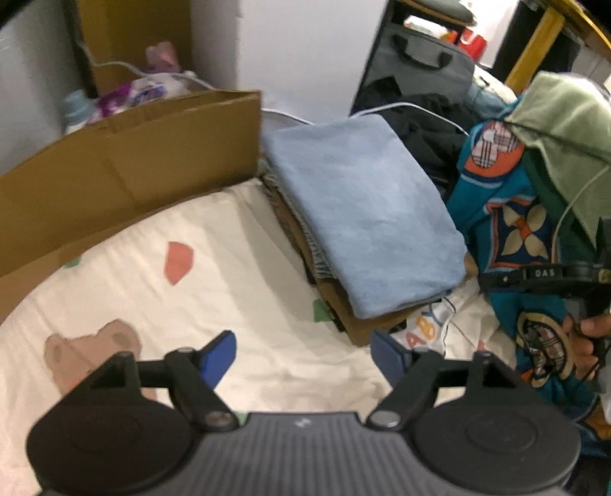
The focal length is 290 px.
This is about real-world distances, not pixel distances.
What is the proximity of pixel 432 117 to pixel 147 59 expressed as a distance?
648mm

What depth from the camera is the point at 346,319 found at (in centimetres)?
36.9

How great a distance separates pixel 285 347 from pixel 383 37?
72.5 centimetres

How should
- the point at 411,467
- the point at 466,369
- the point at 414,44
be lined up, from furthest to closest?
the point at 414,44, the point at 466,369, the point at 411,467

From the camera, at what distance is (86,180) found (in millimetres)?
311

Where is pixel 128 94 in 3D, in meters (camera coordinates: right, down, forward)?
(-0.271, -0.249, 0.308)

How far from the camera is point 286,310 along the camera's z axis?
41.5 centimetres

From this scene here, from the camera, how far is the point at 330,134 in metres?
0.397

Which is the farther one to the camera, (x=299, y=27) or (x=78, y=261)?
(x=78, y=261)

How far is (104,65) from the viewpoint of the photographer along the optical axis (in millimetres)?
345

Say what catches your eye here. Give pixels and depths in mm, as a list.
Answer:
- cardboard box [134,160]: 329 mm
- folded light-blue shirt [363,214]: 360 mm
- white printed sheet [229,290]: 417 mm
- grey bag [416,73]: 579 mm
- teal patterned garment [508,237]: 403 mm

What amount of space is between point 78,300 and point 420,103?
868 millimetres

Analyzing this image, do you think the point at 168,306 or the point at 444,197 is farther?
the point at 444,197

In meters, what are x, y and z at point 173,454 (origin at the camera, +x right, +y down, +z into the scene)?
(-0.028, 0.041, 0.044)

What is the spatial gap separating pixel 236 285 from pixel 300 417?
1.235ft

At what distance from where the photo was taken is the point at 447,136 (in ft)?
1.710

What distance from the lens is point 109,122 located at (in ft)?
0.904

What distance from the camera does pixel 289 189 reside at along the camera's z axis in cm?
34.4
